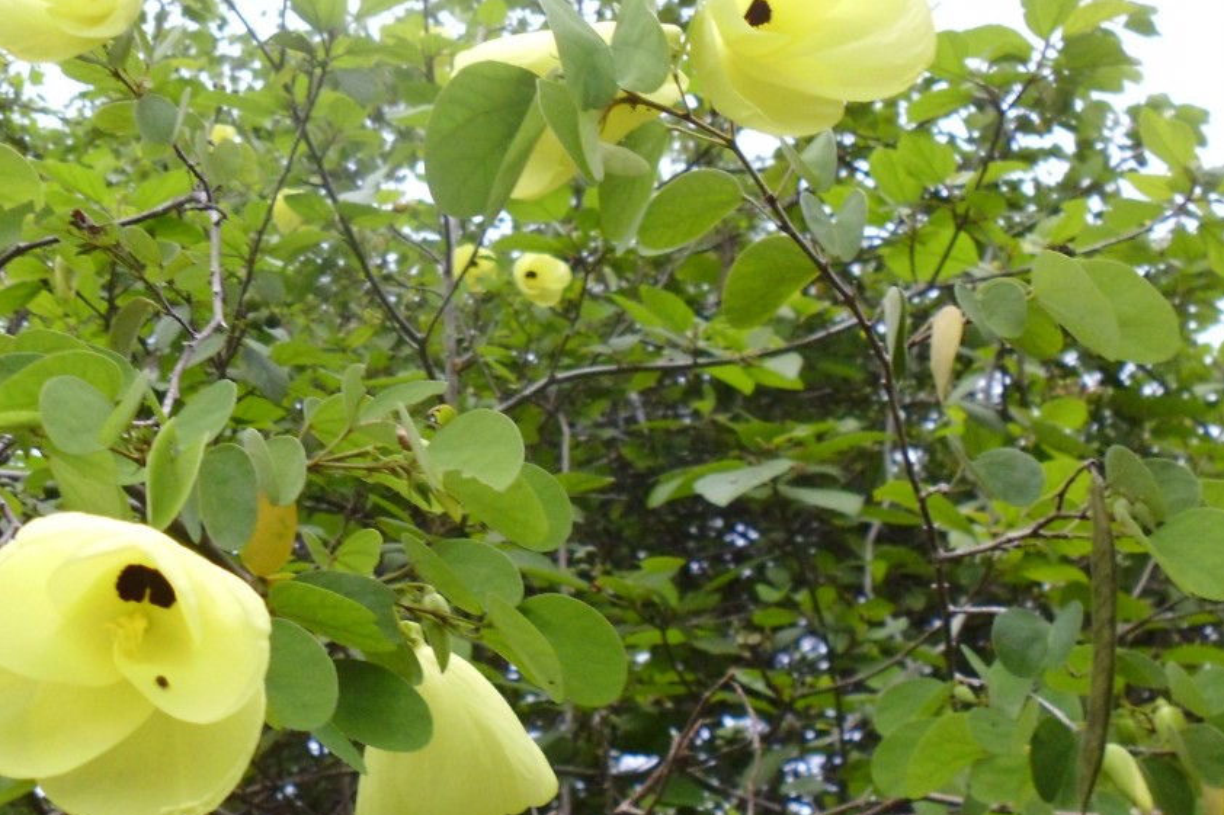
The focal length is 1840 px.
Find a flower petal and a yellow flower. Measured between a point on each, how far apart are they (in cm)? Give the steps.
Flower petal: at (162, 772), depth ≈ 28.8 cm
Yellow flower: at (109, 670), depth ≈ 28.6 cm
Offset in the image plane ≈ 1.8 cm
Depth offset = 28.8 - 28.6 = 0.2 cm
Straight-line distance = sqrt(offset in the image plane^2 + depth offset^2) = sqrt(1.8^2 + 0.2^2) = 1.8 cm
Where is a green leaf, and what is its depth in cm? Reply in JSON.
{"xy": [480, 137], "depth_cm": 33.3}
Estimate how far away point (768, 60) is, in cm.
32.7
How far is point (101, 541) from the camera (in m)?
0.272
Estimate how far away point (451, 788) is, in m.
0.350
